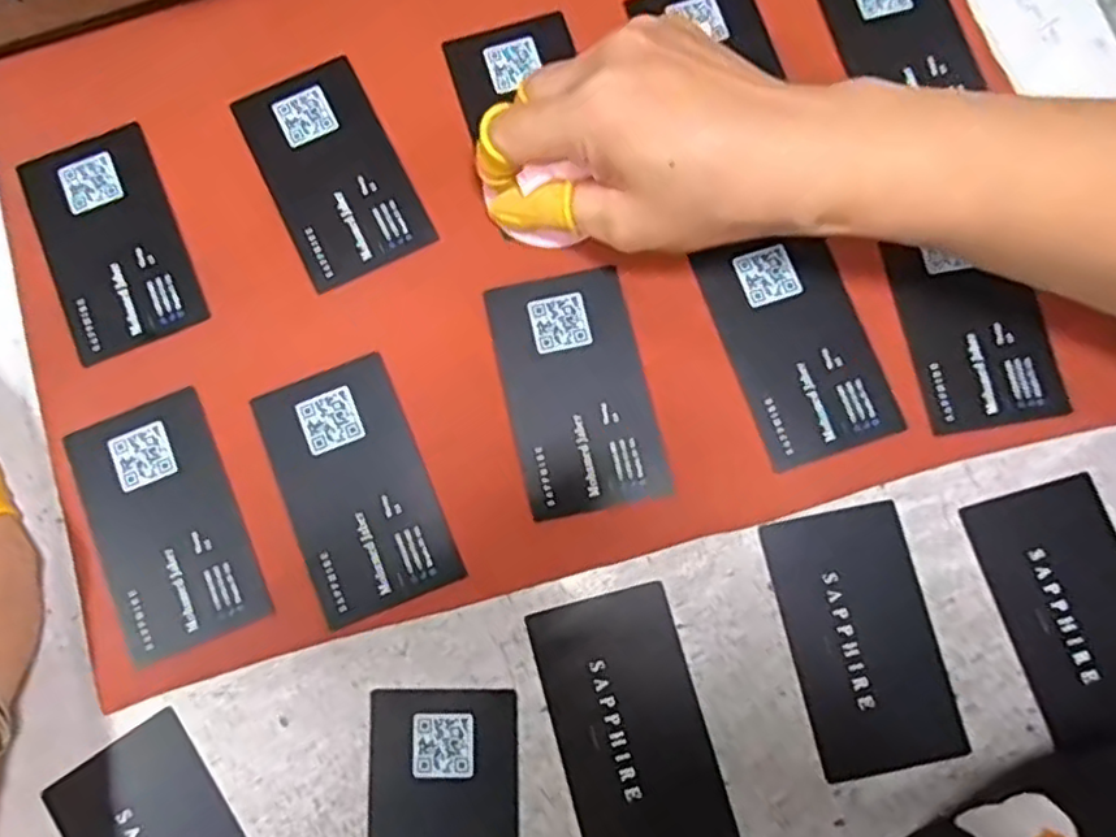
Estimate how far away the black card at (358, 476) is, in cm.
28.7
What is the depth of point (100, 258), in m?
0.30
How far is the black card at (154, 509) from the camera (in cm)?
28.6
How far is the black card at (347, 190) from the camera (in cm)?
31.2
